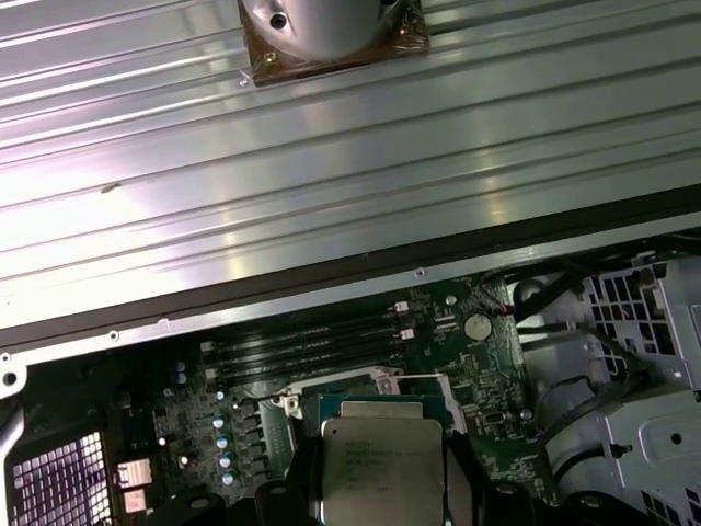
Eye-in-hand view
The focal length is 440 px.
depth reading for the cpu at (382, 472) (inches) = 5.9
pixel (558, 159) distance from viewpoint (inches) = 14.7
d(pixel (25, 380), the cpu at (382, 472)) (inches) = 6.4
pixel (239, 80) z distance from camera (inches) = 15.5
Euclidean distance pixel (239, 80) to pixel (558, 159) (inches) = 11.5
camera depth of pixel (25, 380) (inches) = 7.6
